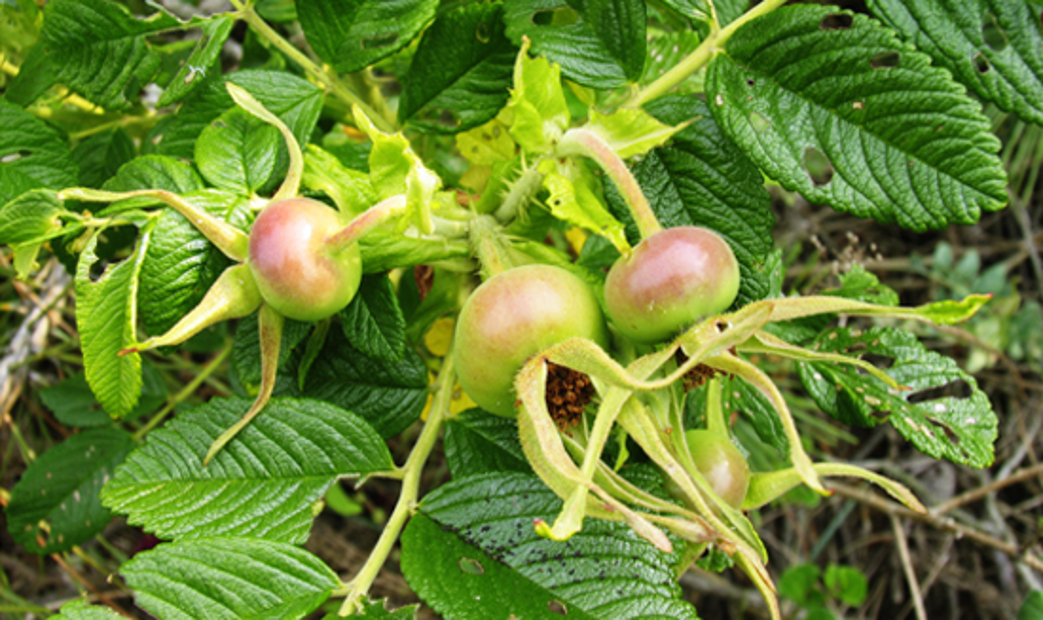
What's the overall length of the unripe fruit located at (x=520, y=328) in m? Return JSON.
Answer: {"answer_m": 0.022}
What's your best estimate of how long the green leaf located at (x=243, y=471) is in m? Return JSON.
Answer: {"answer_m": 0.046}
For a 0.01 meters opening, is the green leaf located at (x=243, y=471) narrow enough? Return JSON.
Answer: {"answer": false}
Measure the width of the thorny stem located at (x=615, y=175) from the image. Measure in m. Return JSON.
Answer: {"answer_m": 0.003}
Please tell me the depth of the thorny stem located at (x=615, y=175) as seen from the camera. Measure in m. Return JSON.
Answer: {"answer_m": 0.139}
